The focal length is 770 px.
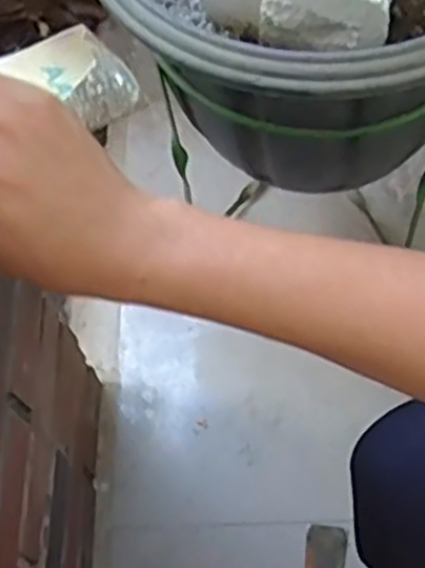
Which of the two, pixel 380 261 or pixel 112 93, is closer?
pixel 380 261

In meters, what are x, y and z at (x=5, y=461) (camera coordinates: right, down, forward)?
(-0.162, 0.141, 0.616)

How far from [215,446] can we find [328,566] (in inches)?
7.51

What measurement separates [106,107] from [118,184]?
0.229 ft

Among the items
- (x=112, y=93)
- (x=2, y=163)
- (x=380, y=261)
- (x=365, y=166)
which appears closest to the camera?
(x=2, y=163)

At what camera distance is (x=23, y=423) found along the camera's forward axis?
0.66 meters

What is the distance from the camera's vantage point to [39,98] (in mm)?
376

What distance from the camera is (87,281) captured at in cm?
37.8

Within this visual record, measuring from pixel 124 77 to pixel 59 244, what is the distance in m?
0.13

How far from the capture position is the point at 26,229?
14.14 inches

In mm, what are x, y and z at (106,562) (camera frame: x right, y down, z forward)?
(-116, 306, 838)

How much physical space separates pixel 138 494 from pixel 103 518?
0.149 ft

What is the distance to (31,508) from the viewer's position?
25.93 inches

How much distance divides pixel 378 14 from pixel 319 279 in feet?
0.73

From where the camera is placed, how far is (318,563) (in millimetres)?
830

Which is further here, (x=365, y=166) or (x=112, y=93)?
(x=365, y=166)

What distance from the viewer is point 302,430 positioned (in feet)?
2.93

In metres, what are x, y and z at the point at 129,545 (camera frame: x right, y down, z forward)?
(-0.092, 0.291, 0.847)

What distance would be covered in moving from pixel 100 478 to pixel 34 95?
60.1 cm

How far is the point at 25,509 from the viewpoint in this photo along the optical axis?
649 millimetres

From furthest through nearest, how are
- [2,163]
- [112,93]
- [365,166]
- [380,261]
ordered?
[365,166]
[112,93]
[380,261]
[2,163]

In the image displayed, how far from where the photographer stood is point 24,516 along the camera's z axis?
643mm
